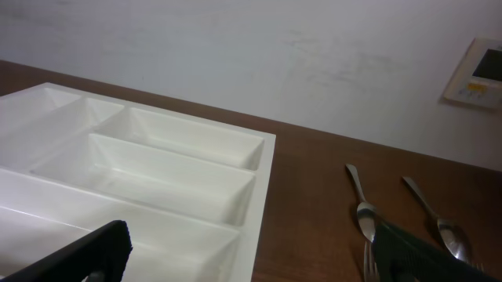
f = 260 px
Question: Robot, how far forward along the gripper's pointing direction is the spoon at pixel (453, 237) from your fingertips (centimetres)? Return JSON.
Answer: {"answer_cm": 19.2}

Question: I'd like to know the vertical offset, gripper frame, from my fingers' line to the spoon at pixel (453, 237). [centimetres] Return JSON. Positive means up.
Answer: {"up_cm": -19.8}

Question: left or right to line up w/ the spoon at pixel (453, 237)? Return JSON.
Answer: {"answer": "right"}

